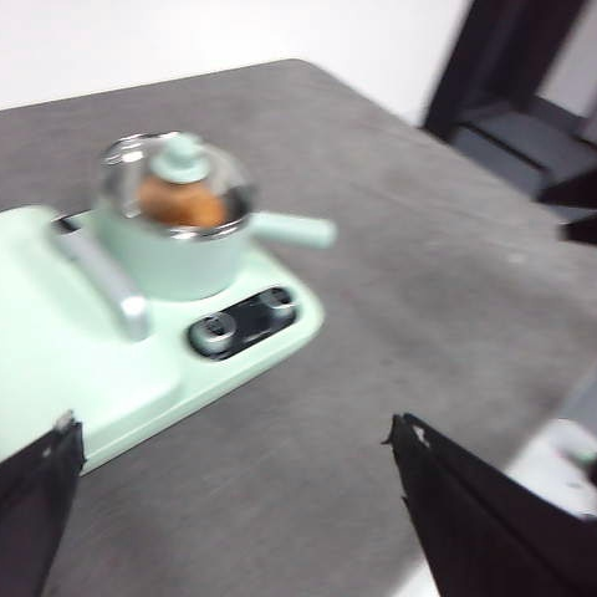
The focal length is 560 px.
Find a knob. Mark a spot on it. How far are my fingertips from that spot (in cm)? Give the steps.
Where the fingertips would meet: at (244, 434), depth ≈ 12.3 cm
Knob: at (212, 335), depth ≈ 50.4 cm
Forward = object depth − fingertip depth = 50.4 − 12.3 = 38.1 cm
Right of the fingertips ≈ -2.6 cm
Down from the fingertips ≈ 0.3 cm
Straight-line distance = √(forward² + right² + down²) = √(38.1² + (-2.6)² + 0.3²) = 38.2 cm
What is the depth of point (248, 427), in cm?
53.2
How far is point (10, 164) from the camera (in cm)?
72.8
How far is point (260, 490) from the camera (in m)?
0.491
